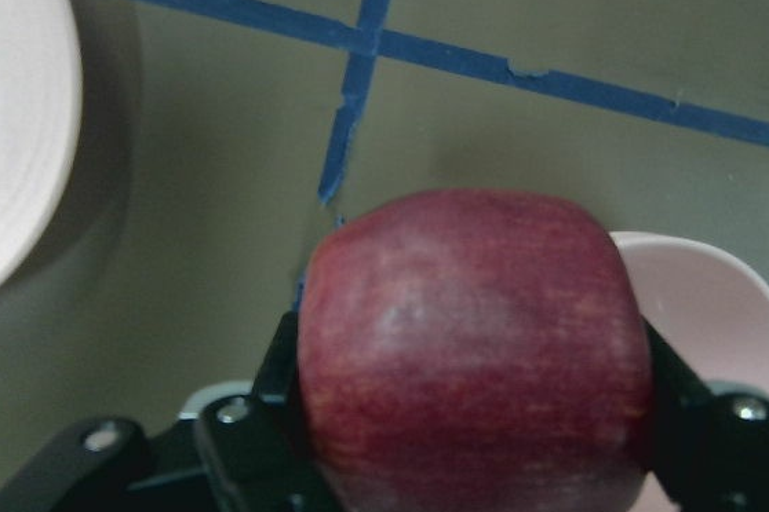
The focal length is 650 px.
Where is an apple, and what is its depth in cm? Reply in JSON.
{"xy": [474, 353], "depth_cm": 12.2}
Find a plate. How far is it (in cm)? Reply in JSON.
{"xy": [21, 36], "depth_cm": 20.5}
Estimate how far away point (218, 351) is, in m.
0.252
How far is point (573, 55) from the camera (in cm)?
24.7
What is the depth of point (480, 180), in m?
0.252
